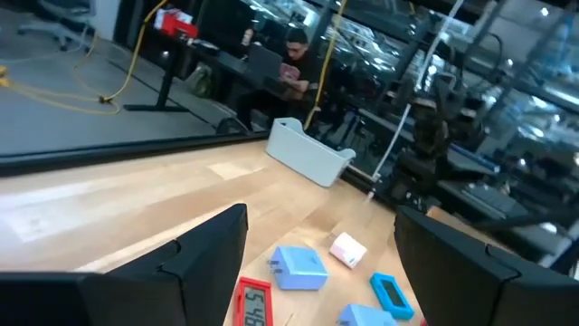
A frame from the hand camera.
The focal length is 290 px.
**Question:** Grasp planning: width of the blue block located at 296,263 in inches?
**Answer:** The real-world width of the blue block located at 296,263 is close to 2.5 inches.

**Question:** Quick one: the red digital clock located at 258,311 or the blue block located at 296,263, which is farther out from the camera?
**Answer:** Of the blue block located at 296,263 and the red digital clock located at 258,311, the one sitting further away is the blue block.

